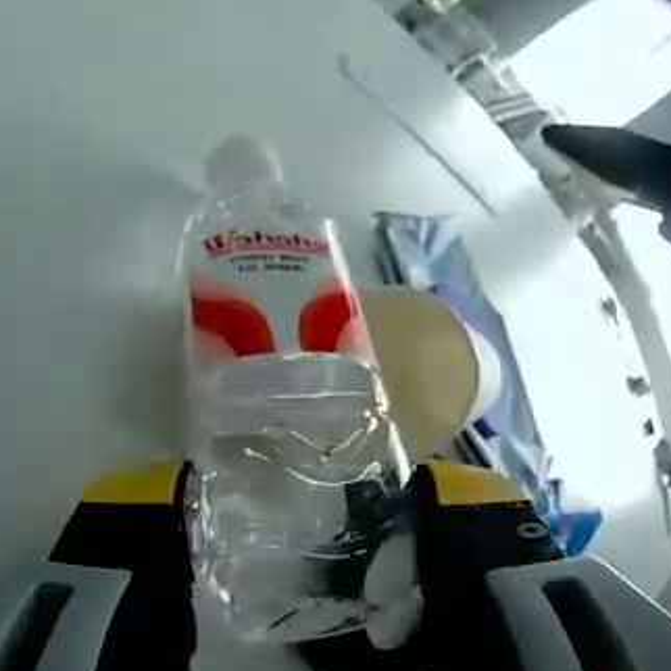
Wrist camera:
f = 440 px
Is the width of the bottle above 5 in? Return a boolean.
False
